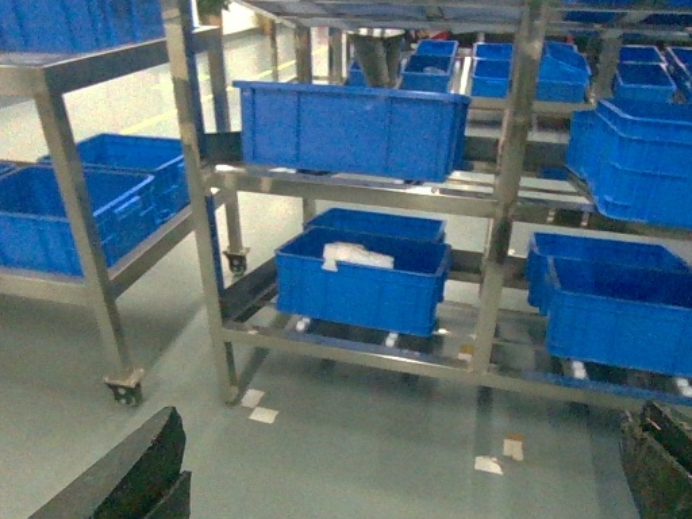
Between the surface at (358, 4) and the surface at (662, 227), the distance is eighty-two centimetres.
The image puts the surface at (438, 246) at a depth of one hundred fifty-seven centimetres.
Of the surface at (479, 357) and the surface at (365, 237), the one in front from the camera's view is the surface at (479, 357).
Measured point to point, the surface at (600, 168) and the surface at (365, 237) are seventy-five centimetres apart.
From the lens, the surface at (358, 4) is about one hundred twenty-eight centimetres away.
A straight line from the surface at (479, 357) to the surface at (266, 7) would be one hundred centimetres long.
